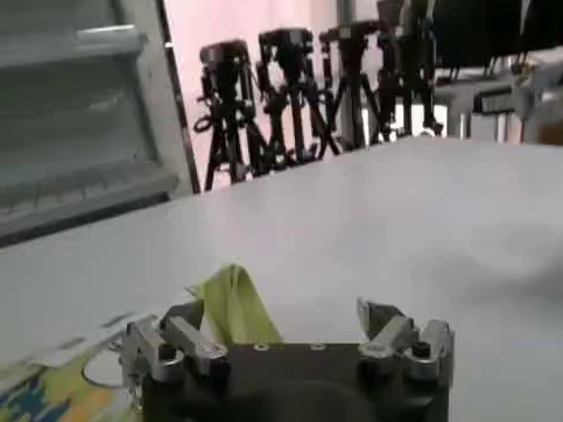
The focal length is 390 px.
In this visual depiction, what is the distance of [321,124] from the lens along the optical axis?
149.7 cm

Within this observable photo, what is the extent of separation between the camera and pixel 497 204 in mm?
446

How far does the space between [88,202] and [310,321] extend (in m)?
0.84

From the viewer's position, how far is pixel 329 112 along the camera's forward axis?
1.60m

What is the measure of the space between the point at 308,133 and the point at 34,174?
989mm

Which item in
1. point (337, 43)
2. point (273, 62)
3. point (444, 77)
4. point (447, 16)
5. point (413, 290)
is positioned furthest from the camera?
point (444, 77)

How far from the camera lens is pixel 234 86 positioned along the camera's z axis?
122.7cm

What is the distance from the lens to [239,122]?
1.22 metres

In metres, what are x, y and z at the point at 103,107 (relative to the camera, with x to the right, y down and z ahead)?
(-0.589, -0.341, 1.234)

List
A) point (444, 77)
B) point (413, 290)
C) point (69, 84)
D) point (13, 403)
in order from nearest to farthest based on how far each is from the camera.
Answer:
point (13, 403) → point (413, 290) → point (69, 84) → point (444, 77)

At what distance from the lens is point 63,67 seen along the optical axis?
1.15m

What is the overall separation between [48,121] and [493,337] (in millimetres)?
1310

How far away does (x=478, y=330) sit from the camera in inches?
10.01

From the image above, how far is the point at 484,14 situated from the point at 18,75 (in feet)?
5.53

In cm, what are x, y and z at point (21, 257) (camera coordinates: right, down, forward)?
(-33.0, 5.8, 46.5)

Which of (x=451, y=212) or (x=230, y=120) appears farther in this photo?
(x=230, y=120)

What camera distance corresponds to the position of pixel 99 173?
3.857 feet

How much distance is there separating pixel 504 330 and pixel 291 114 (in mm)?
1212

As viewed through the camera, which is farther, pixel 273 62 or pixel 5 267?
pixel 273 62

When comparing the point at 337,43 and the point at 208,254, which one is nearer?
the point at 208,254

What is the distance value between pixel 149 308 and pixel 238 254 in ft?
0.36

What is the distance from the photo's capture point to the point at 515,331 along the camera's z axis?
25.0 cm

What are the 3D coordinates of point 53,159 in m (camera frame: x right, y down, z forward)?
(-0.736, -0.167, 1.191)
